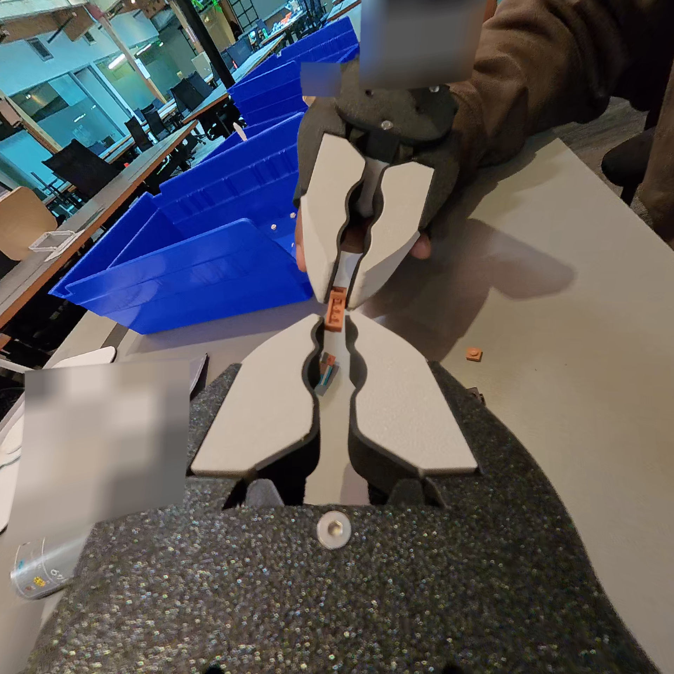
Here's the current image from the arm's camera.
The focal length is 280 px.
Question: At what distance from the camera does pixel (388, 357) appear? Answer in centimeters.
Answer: The camera sees pixel (388, 357) at a depth of 9.8 centimeters.

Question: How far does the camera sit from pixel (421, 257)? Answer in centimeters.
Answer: Pixel (421, 257) lies at roughly 18.6 centimeters from the camera.

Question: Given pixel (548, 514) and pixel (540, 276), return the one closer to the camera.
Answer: Pixel (548, 514) and pixel (540, 276) differ in depth, and the closer of them is pixel (548, 514).

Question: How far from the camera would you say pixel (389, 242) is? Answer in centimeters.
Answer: In camera coordinates, pixel (389, 242) has a depth of 14.6 centimeters.

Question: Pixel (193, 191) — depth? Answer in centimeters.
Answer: The picture puts pixel (193, 191) at a depth of 41.1 centimeters.

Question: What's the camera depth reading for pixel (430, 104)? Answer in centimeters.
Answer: The distance from the camera to pixel (430, 104) is 16.2 centimeters.

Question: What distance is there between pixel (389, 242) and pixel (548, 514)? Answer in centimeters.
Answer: As the crow flies, pixel (389, 242) to pixel (548, 514) is 12.4 centimeters.

